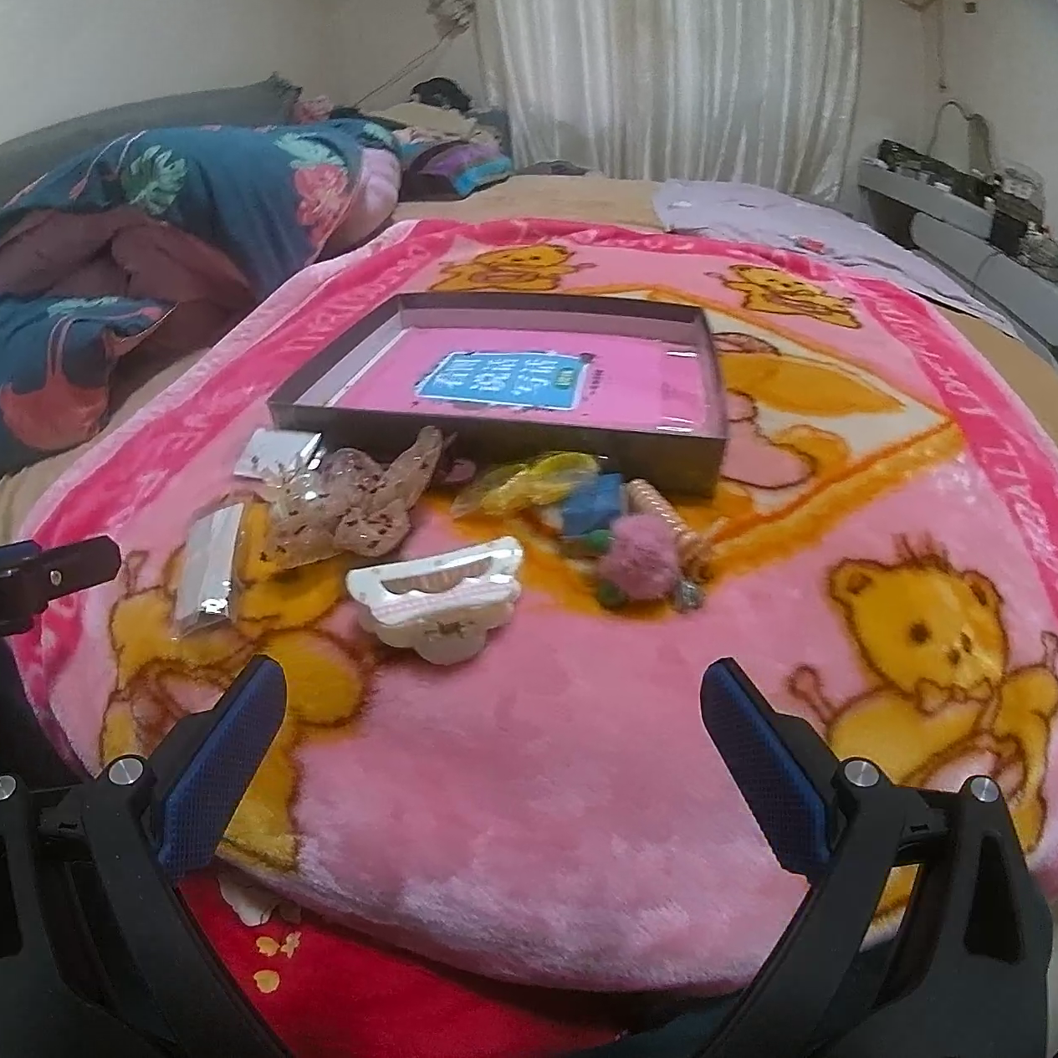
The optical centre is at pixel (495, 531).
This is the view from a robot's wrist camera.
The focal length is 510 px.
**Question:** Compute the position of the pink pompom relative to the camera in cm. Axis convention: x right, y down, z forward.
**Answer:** 6.3, 1.7, 21.4

